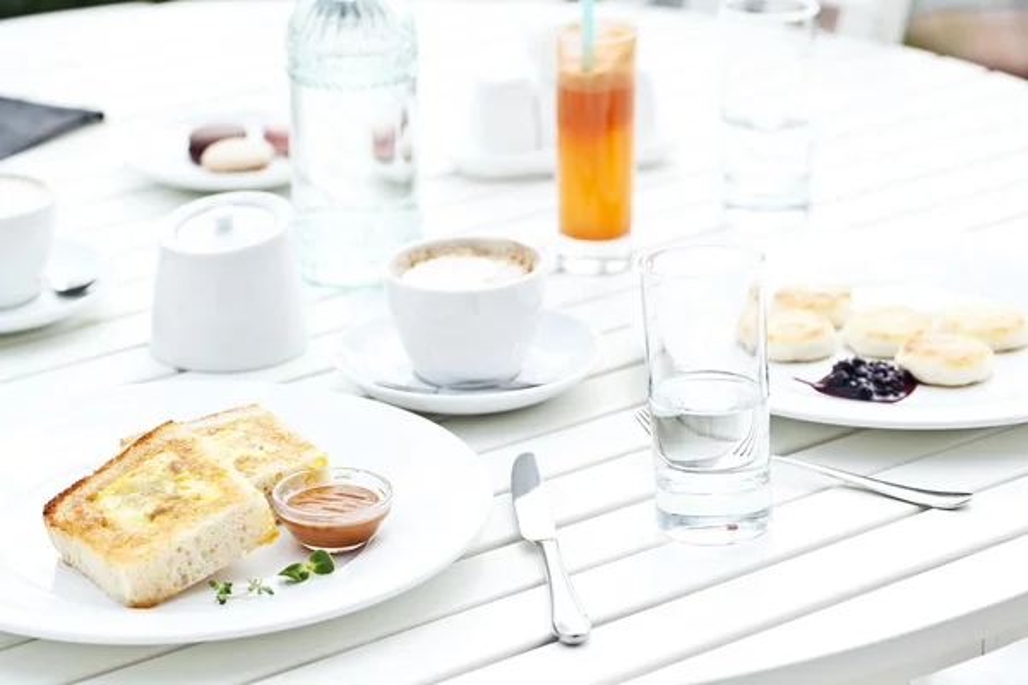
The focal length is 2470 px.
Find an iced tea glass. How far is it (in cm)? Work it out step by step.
Position in the image: (595, 149)
Edges: (593, 273), (598, 23)
Apparent size = √((598 − 593)² + (273 − 23)²) = 250 px
Actual size ≈ 16.0 cm
Depth = focal length × actual size ÷ apparent size = 2470 × 16.0 ÷ 250 = 158.1 cm
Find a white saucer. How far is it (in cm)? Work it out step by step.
Position in the image: (542, 365)
Edges: (340, 369), (593, 362)
Apparent size = √((593 − 340)² + (369 − 362)²) = 253 px
Actual size ≈ 14.7 cm
Depth = focal length × actual size ÷ apparent size = 2470 × 14.7 ÷ 253 = 143.5 cm
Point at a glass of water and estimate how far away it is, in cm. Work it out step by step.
Position in the image: (708, 393)
Edges: (701, 249), (715, 543)
Apparent size = √((715 − 701)² + (543 − 249)²) = 294 px
Actual size ≈ 14.3 cm
Depth = focal length × actual size ÷ apparent size = 2470 × 14.3 ÷ 294 = 120.1 cm
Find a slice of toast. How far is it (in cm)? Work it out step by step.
Position in the image: (158, 518)
Edges: (52, 540), (262, 495)
Apparent size = √((262 − 52)² + (540 − 495)²) = 215 px
Actual size ≈ 10.2 cm
Depth = focal length × actual size ÷ apparent size = 2470 × 10.2 ÷ 215 = 117.2 cm
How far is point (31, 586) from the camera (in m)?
1.16
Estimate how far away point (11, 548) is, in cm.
119.9
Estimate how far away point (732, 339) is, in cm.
119.8
